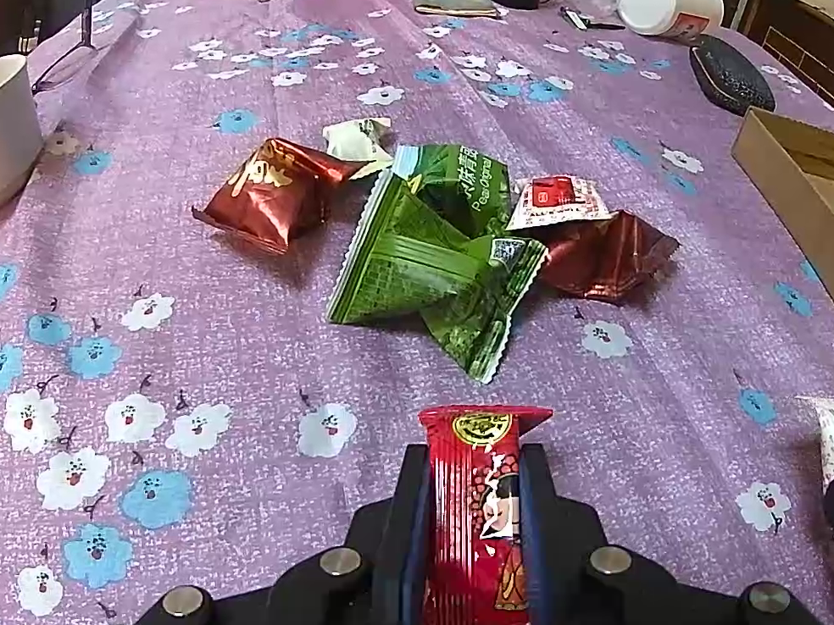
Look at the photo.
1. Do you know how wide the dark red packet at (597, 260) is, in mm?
Looks like 33 millimeters.
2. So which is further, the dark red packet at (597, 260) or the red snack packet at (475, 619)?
the dark red packet
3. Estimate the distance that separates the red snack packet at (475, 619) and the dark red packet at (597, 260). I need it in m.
Just about 0.139 meters.
